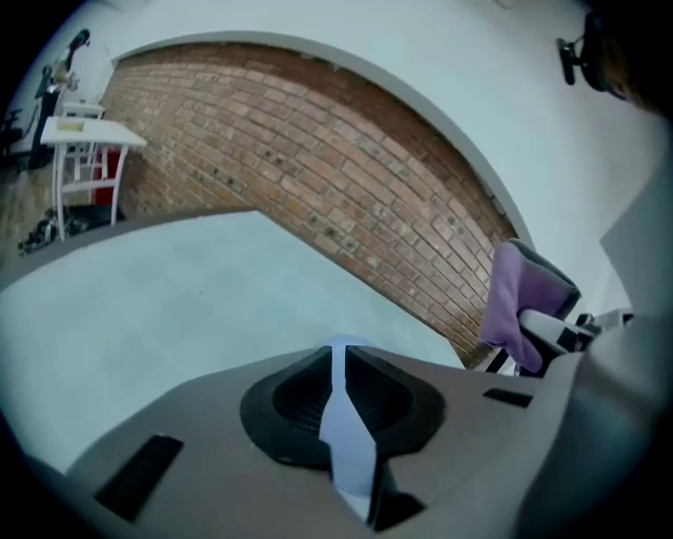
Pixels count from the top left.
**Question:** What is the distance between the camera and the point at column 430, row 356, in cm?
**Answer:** 48 centimetres.

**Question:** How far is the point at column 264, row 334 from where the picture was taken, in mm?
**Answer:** 214 millimetres.

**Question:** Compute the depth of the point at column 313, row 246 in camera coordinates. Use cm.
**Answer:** 64 centimetres.

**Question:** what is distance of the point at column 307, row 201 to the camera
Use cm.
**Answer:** 60 centimetres.

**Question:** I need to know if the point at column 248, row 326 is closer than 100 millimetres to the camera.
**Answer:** No.

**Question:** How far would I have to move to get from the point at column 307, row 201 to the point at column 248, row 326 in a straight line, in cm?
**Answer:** 53 centimetres.

